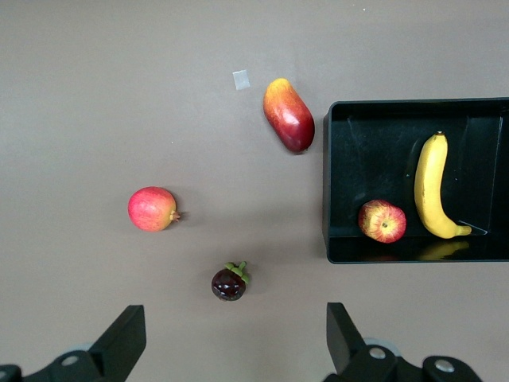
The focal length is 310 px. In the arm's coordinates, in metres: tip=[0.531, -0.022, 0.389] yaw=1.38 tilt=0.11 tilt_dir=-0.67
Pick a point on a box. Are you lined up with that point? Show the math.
Box: at (328, 191)
Going straight down, the gripper lands at: (262, 189)
Gap right in the image ~ 0.103 m
Gap up in the image ~ 0.009 m
Image right, in the arm's axes = (cos(yaw), sin(yaw)) = (cos(1.38), sin(1.38)) = (0.190, 0.982)
Image up, in the arm's axes = (-sin(yaw), cos(yaw)) = (-0.982, 0.190)
Move = gap right * image right + gap up * image up = 0.103 * (0.190, 0.982) + 0.009 * (-0.982, 0.190) = (0.011, 0.103) m
Goal = tip + move = (0.531, -0.022) + (0.011, 0.103) = (0.542, 0.081) m
Distance to move = sqrt(0.011**2 + 0.103**2) = 0.104 m
Lined up (within 0.02 m)? 0.104 >= 0.02, so no
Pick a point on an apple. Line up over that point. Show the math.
Apple: at (382, 221)
Going straight down, the gripper lands at: (262, 189)
Gap right in the image ~ 0.196 m
Gap up in the image ~ -0.045 m
Image right, in the arm's axes = (cos(yaw), sin(yaw)) = (cos(1.38), sin(1.38)) = (0.190, 0.982)
Image up, in the arm's axes = (-sin(yaw), cos(yaw)) = (-0.982, 0.190)
Move = gap right * image right + gap up * image up = 0.196 * (0.190, 0.982) + (-0.045) * (-0.982, 0.190) = (0.081, 0.184) m
Goal = tip + move = (0.531, -0.022) + (0.081, 0.184) = (0.612, 0.162) m
Distance to move = sqrt(0.081**2 + 0.184**2) = 0.201 m
Lined up already (within 0.02 m)? 0.201 >= 0.02, so no
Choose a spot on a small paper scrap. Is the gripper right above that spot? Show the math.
Small paper scrap: at (241, 79)
Going straight down, the gripper lands at: (262, 189)
Gap right in the image ~ -0.032 m
Gap up in the image ~ 0.189 m
Image right, in the arm's axes = (cos(yaw), sin(yaw)) = (cos(1.38), sin(1.38)) = (0.190, 0.982)
Image up, in the arm's axes = (-sin(yaw), cos(yaw)) = (-0.982, 0.190)
Move = gap right * image right + gap up * image up = -0.032 * (0.190, 0.982) + 0.189 * (-0.982, 0.190) = (-0.192, 0.004) m
Goal = tip + move = (0.531, -0.022) + (-0.192, 0.004) = (0.339, -0.018) m
Distance to move = sqrt((-0.192)**2 + 0.004**2) = 0.192 m
Lined up (within 0.02 m)? 0.192 >= 0.02, so no
